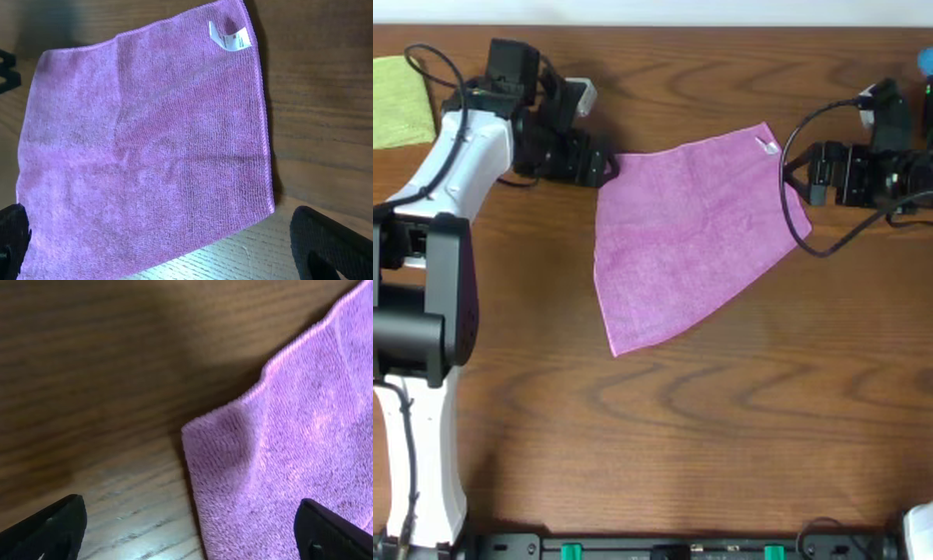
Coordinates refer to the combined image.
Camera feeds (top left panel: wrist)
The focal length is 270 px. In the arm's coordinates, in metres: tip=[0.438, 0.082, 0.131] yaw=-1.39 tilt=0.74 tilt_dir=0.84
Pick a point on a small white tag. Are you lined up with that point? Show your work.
Small white tag: at (231, 38)
Spot straight below the gripper: (239, 194)
Error right in the picture ≈ -0.003 m
Error up in the picture ≈ 0.125 m
Picture right, in the arm's axes = (cos(yaw), sin(yaw)) = (cos(-1.39), sin(-1.39)) = (0.180, -0.984)
Picture up, in the arm's axes = (-sin(yaw), cos(yaw)) = (0.984, 0.180)
Move = error right × picture right + error up × picture up = -0.003 × (0.180, -0.984) + 0.125 × (0.984, 0.180) = (0.122, 0.025) m
New position = tip + move = (0.438, 0.082) + (0.122, 0.025) = (0.560, 0.107) m
Length of the move = √(0.122² + 0.025²) = 0.125 m
Lined up (within 0.02 m)? 0.125 ≥ 0.02, so no
